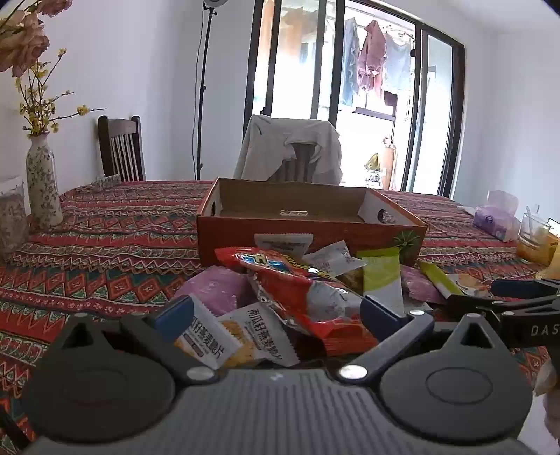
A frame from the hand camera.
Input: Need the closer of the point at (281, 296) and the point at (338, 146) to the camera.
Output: The point at (281, 296)
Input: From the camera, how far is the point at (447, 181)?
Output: 2.48m
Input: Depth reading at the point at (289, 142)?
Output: 1.28m
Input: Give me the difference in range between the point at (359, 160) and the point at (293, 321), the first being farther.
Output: 3.58m
